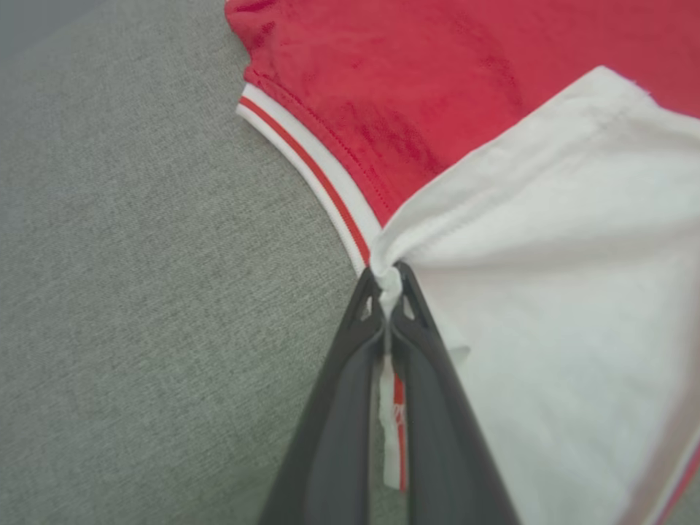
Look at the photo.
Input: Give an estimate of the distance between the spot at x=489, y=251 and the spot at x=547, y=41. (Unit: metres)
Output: 0.099 metres
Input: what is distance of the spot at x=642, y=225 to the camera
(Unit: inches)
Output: 4.5 inches
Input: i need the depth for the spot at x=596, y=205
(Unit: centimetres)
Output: 11.8 centimetres
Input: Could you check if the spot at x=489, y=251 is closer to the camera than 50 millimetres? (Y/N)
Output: N
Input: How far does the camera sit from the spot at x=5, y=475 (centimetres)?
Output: 14.1 centimetres
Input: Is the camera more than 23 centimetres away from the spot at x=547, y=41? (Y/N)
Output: N
